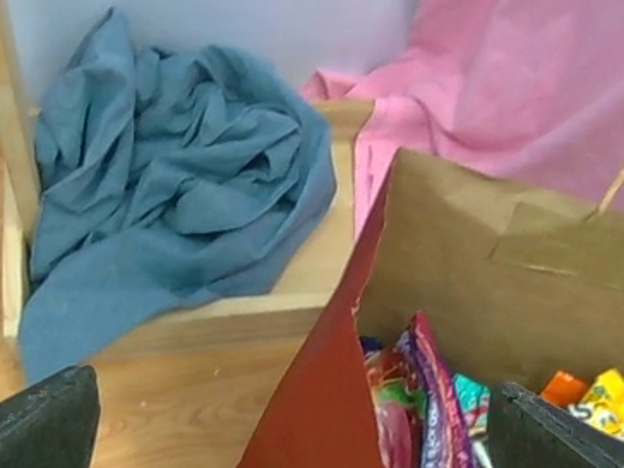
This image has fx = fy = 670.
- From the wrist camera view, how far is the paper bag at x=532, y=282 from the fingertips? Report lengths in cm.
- Roughly 29.1 cm.
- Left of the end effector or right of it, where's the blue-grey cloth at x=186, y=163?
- Left.
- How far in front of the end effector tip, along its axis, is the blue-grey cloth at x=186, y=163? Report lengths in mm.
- Roughly 359 mm.
